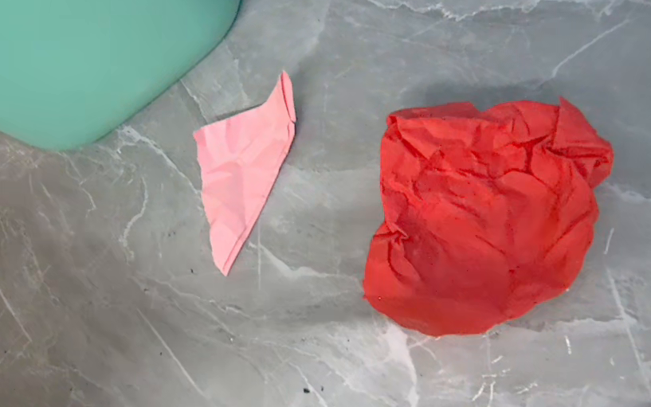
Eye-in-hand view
depth from camera for the spot at pixel (146, 72)
Measure in m. ~0.326m.
Who's farther from the camera here, the spot at pixel (162, 144) or the spot at pixel (453, 330)? The spot at pixel (162, 144).
Work out how far the spot at pixel (354, 228) is from the camera's viewpoint. Measure in m. ~0.283m.
Give me the range from the camera to the spot at pixel (21, 320). Measure in m. ~0.334m.
What's the range from the camera to the spot at pixel (378, 217)? Measure in m. ~0.281m.
